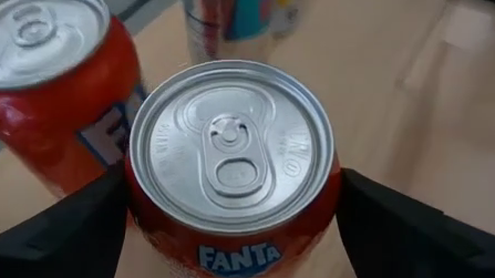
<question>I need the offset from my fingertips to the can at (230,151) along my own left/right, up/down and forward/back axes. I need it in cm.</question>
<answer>left 0.4, then up 1.8, then back 1.2</answer>
